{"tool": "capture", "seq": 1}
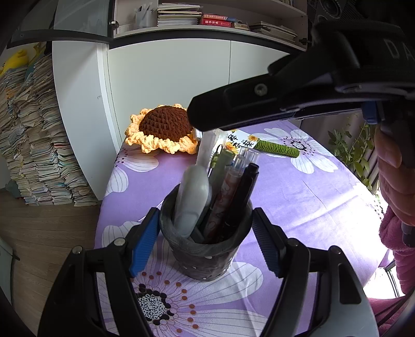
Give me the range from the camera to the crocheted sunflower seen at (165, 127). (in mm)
319

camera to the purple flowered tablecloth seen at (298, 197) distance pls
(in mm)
250

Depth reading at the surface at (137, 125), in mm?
347

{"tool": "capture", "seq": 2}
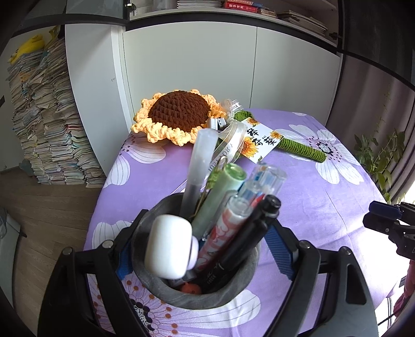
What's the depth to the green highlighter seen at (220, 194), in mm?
69

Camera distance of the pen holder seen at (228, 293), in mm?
58

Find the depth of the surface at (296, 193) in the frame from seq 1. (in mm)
256

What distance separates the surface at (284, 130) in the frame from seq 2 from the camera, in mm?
369

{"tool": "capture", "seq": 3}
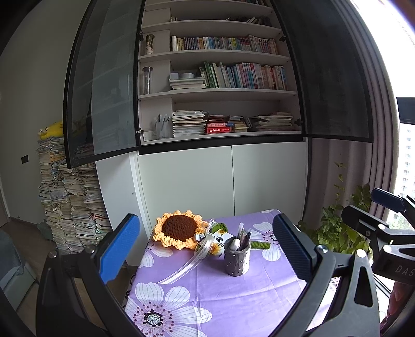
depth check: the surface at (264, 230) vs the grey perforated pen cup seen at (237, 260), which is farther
surface at (264, 230)

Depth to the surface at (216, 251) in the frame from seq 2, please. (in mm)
74

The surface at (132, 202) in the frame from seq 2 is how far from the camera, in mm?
207

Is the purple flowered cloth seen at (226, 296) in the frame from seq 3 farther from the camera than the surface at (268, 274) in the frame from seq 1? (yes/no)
yes

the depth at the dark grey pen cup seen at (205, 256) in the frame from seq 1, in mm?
90

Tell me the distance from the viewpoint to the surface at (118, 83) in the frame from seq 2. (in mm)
470

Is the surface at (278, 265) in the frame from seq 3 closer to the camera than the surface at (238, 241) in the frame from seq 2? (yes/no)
no

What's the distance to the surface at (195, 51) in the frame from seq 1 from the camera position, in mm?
516

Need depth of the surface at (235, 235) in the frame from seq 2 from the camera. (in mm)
64

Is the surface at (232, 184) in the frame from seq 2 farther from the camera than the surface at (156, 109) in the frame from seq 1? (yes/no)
no

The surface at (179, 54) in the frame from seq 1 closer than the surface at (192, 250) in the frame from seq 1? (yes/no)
no

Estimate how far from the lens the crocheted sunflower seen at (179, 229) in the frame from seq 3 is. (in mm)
516

